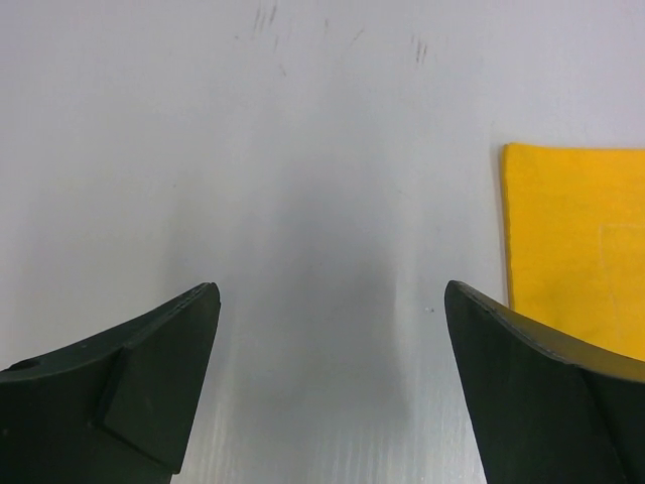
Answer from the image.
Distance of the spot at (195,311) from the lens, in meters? 0.125 m
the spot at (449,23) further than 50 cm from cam No
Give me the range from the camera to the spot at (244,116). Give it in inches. 8.4 in
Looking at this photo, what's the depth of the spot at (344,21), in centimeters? 23.2 cm
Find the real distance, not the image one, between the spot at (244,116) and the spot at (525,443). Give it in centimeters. 19.2 cm
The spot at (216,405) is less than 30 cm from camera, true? Yes
